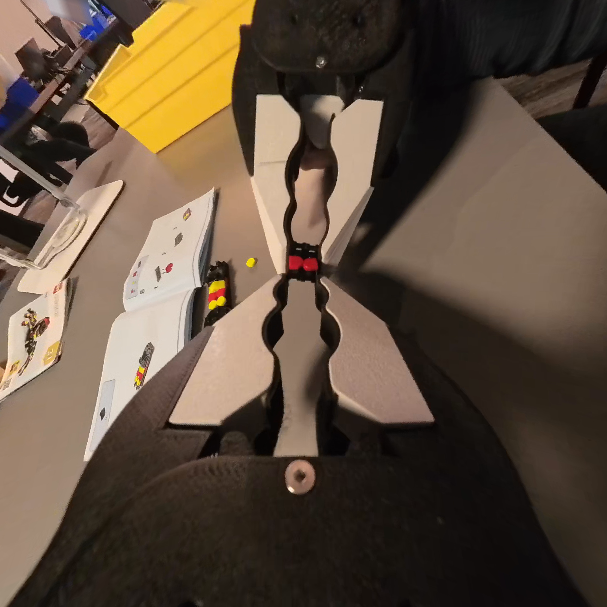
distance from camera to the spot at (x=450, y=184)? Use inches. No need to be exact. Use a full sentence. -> Along the camera's viewing axis, the spot at (x=450, y=184) is 7 in out.
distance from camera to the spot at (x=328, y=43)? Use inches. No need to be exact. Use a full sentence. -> Along the camera's viewing axis, the spot at (x=328, y=43) is 5 in out.
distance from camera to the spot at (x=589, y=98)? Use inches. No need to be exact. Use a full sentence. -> Along the camera's viewing axis, the spot at (x=589, y=98) is 25 in out.
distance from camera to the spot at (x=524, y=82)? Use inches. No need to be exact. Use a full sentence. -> Along the camera's viewing axis, the spot at (x=524, y=82) is 40 in out.
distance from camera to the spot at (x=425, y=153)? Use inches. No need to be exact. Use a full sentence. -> Along the camera's viewing axis, the spot at (x=425, y=153) is 8 in out.
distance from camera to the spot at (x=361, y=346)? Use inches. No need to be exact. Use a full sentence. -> Along the camera's viewing axis, the spot at (x=361, y=346) is 3 in out.
